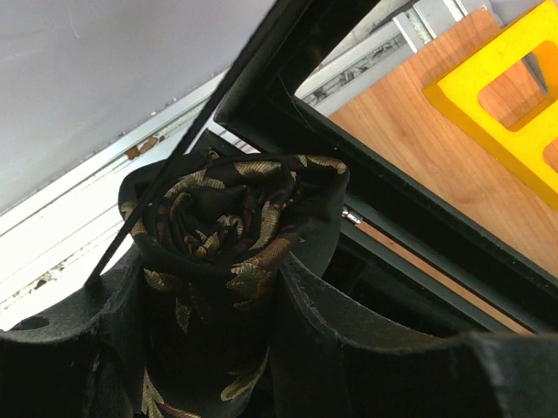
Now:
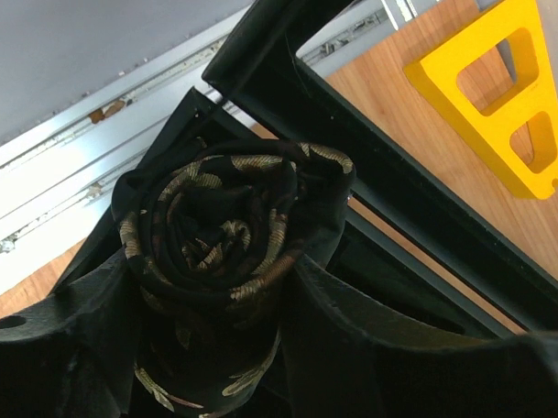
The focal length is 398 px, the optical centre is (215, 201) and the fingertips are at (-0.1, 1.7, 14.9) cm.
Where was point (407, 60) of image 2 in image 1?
[426, 82]
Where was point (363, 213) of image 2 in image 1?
[378, 237]
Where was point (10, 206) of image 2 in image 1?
[57, 238]
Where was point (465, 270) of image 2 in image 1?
[488, 291]
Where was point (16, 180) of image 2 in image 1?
[62, 214]
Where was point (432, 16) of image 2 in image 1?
[450, 38]
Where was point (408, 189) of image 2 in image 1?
[417, 212]
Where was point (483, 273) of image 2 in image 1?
[507, 294]
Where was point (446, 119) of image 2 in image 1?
[472, 137]
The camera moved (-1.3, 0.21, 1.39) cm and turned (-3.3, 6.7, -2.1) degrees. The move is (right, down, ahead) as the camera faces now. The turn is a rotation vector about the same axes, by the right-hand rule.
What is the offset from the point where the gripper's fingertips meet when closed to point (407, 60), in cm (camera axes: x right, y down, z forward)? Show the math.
Match in image 1: (426, 82)
Lens distortion: small
Corrected for the turn = (426, 82) rotated by (3.3, -6.7, 2.1) degrees = (377, 70)
Parallax in x = 377 - 407 = -30 px
Pixels from centre = 377 - 215 = 162 px
Depth = (focal length * move right - pixels from centre * move ahead) / parallax = (398 * (-1.3) - 162 * 1.39) / (-30) = (-517.4 - 225.18) / (-30) = -742.58 / (-30) = 24.8 cm
Right of the camera ≈ 12.1 cm
Down from the camera ≈ -8.8 cm
From the fingertips = (right, down, depth) - fingertips = (12.1, -8.8, 24.8) - (-0.1, 1.7, 14.9) = (12.2, -10.5, 9.9) cm
Would closing now pinch that exact spot? no
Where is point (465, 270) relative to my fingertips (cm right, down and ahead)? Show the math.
Match in image 1: (488, 291)
Lens distortion: small
Corrected for the turn = (488, 291) rotated by (3.3, -6.7, 2.1) degrees = (419, 270)
Parallax in x = 419 - 465 = -46 px
Pixels from centre = 419 - 215 = 204 px
Depth = (focal length * move right - pixels from centre * move ahead) / parallax = (398 * (-1.3) - 204 * 1.39) / (-46) = (-517.4 - 283.56) / (-46) = -800.96 / (-46) = 17.4 cm
Right of the camera ≈ 11.1 cm
Down from the camera ≈ 3.1 cm
From the fingertips = (right, down, depth) - fingertips = (11.1, 3.1, 17.4) - (-0.1, 1.7, 14.9) = (11.2, 1.4, 2.5) cm
Would closing now pinch that exact spot? no
